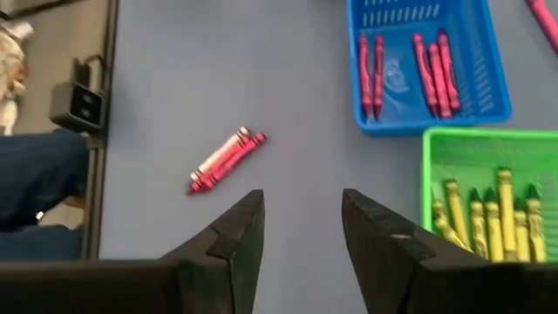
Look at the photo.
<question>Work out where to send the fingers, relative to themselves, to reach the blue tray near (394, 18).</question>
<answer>11.2 centimeters to the right; 8.7 centimeters up; 23.1 centimeters forward</answer>
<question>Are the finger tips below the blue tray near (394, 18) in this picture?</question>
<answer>yes</answer>
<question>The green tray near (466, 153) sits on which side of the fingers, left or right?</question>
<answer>right</answer>
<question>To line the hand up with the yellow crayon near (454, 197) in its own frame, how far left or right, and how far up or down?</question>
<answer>14.2 centimeters to the right; 6.3 centimeters down</answer>
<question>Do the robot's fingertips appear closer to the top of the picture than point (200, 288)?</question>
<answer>yes</answer>
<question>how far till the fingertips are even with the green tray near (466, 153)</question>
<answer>12.3 centimeters</answer>
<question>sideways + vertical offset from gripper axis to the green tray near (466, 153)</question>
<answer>14.5 centimeters to the right; 2.4 centimeters down</answer>
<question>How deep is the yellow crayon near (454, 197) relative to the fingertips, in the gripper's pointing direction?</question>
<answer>11.8 centimeters</answer>
